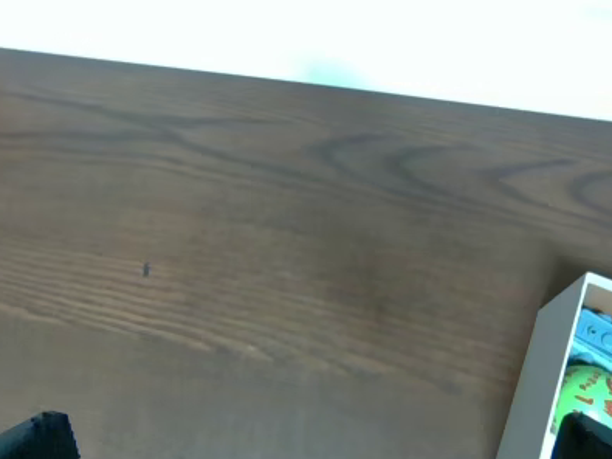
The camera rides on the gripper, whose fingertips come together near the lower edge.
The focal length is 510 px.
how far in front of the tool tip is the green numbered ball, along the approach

23.3 centimetres

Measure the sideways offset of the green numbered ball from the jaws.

22.6 centimetres to the right

